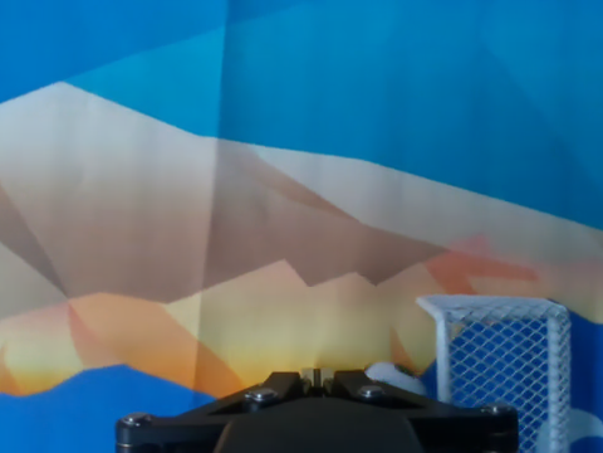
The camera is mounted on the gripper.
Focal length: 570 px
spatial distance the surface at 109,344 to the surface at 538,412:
199 millimeters
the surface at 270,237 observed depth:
267 millimeters
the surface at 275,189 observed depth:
268 millimeters
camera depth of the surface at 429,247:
263 millimeters
